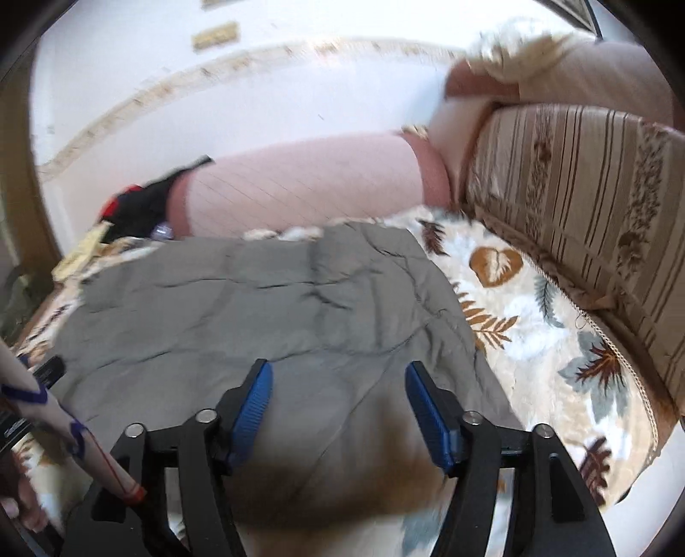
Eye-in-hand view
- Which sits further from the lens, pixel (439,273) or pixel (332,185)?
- Pixel (332,185).
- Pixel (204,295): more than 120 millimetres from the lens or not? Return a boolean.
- True
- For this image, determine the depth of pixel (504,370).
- 235 millimetres.
